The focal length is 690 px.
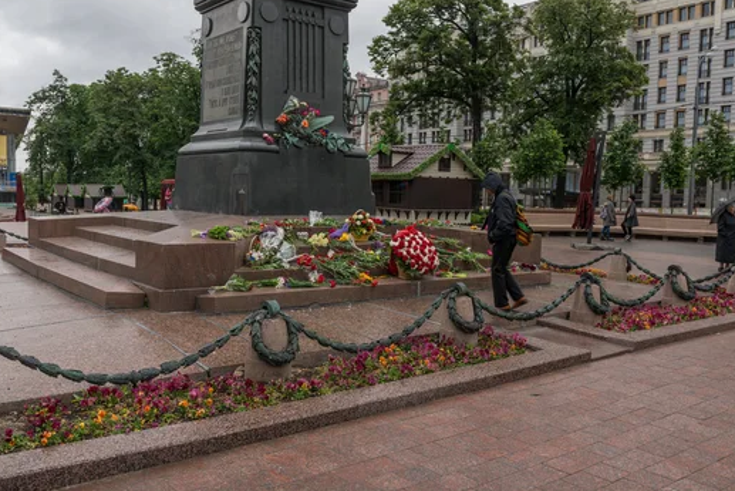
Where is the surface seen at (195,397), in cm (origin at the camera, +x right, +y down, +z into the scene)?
(-126, 112, 502)

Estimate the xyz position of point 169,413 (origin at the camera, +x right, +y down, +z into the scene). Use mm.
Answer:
(-1399, 1187, 4835)

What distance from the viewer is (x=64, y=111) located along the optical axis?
59304 millimetres

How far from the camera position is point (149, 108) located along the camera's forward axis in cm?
4772

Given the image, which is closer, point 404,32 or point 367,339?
point 367,339

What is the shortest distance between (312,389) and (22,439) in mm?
2162

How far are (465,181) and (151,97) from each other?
26.8 meters

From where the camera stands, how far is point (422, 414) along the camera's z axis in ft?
18.1

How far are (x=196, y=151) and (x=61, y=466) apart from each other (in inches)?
380

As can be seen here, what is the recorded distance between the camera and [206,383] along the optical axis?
5410mm

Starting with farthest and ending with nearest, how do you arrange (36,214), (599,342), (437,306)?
1. (36,214)
2. (599,342)
3. (437,306)

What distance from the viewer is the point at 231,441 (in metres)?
4.64

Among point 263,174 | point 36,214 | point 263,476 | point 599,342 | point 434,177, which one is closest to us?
point 263,476

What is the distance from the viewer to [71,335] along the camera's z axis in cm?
666

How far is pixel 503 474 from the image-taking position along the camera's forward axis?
441cm

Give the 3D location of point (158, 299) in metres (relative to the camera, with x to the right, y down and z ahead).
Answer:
(-2.44, 0.63, 7.98)

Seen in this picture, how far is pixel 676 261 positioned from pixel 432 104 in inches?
905

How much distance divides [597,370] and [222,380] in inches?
152

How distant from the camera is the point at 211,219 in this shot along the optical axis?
11.2m

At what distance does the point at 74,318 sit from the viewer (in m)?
7.48

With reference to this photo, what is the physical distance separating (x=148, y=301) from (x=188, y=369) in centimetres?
266

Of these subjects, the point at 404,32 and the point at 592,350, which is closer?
the point at 592,350

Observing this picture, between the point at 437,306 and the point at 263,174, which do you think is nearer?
the point at 437,306
